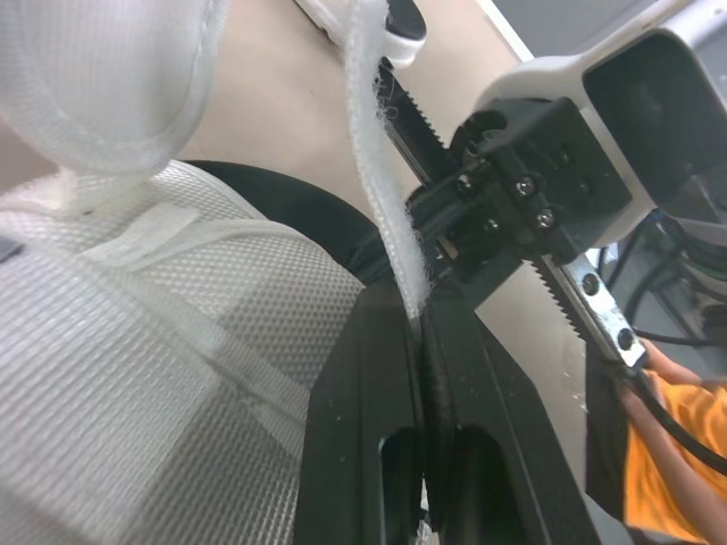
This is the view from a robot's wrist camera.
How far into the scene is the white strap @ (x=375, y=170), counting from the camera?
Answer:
about 0.082 m
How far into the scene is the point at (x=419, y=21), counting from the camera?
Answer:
about 0.276 m
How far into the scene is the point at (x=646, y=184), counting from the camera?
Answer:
about 0.112 m
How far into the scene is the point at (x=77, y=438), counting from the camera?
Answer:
about 0.062 m
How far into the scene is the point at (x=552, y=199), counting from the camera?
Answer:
about 0.113 m
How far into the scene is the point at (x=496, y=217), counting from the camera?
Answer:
about 0.120 m
